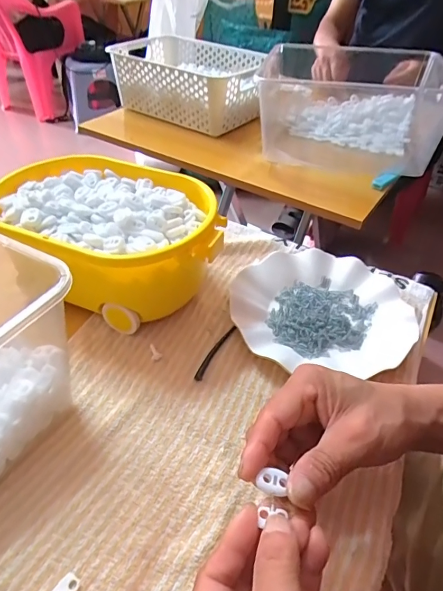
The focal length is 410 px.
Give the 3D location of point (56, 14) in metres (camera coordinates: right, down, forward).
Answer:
(-0.718, -1.223, 1.796)

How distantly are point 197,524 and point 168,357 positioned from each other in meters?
0.152

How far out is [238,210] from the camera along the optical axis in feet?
4.200

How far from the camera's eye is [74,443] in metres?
0.335

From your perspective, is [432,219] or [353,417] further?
[432,219]

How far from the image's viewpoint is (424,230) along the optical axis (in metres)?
1.492

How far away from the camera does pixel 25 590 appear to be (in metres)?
0.264

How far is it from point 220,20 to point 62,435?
148.3 cm

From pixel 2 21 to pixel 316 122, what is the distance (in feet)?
5.777

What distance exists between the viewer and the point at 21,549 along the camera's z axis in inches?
11.01

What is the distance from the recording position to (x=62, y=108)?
2.145 m

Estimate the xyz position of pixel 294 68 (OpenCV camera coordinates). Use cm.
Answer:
(14.9, -46.3, 84.6)

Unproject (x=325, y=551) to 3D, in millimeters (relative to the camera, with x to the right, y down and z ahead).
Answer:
(59, 144, 233)

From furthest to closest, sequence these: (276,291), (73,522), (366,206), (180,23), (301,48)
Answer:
1. (180,23)
2. (301,48)
3. (366,206)
4. (276,291)
5. (73,522)

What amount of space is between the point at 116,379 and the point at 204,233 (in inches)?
6.18

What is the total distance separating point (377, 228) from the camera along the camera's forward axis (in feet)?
4.802

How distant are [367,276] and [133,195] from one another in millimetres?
276

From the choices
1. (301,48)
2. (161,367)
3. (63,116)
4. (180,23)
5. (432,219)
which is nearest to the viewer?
(161,367)

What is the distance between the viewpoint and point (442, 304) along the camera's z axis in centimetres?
117.8

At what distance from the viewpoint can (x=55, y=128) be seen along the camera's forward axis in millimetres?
2061

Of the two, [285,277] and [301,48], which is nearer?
[285,277]

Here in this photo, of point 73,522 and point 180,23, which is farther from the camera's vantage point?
point 180,23

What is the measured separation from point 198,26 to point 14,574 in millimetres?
1524
